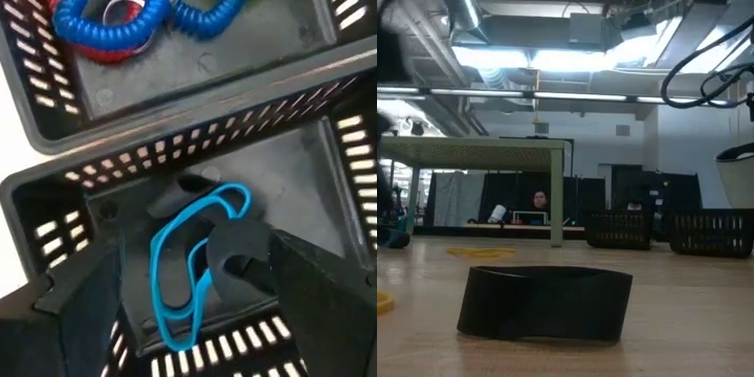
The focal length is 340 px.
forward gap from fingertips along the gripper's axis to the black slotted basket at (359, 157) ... 2.2 inches
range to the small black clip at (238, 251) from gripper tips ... 1.5 inches
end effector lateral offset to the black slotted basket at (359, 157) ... right: 3.1 inches
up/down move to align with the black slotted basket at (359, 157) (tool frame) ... up: 0.5 inches
